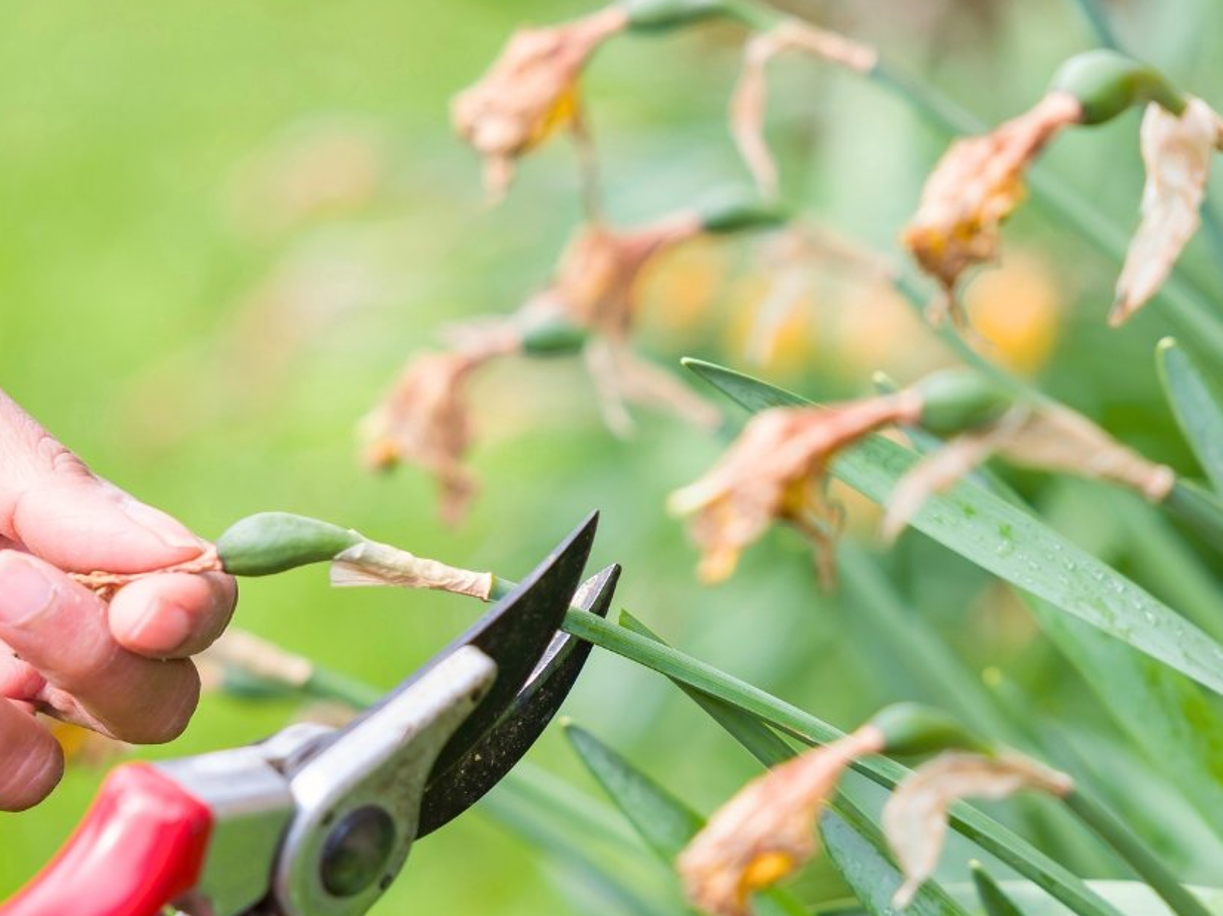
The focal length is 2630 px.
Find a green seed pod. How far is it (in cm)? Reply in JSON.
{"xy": [282, 542], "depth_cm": 50.5}
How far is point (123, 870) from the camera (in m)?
0.475
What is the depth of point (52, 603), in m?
0.521
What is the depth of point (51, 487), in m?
0.551
